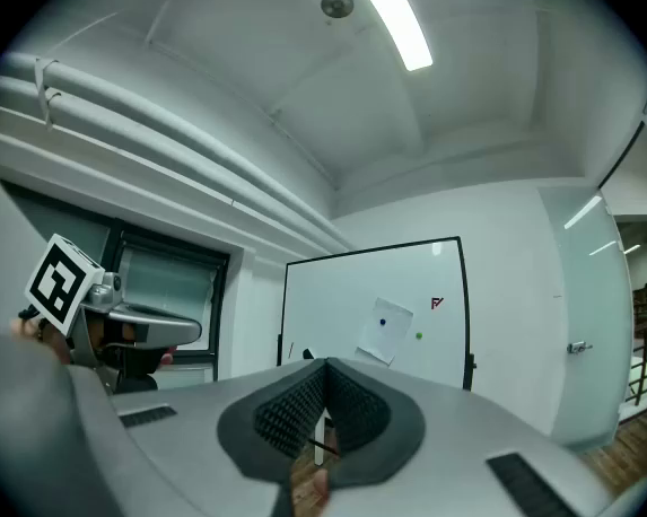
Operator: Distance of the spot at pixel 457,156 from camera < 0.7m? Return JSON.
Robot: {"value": false}
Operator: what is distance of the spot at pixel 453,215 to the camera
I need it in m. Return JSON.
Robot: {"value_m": 1.42}
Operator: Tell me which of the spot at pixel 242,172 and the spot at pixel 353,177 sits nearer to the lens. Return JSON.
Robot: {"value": "spot at pixel 242,172"}
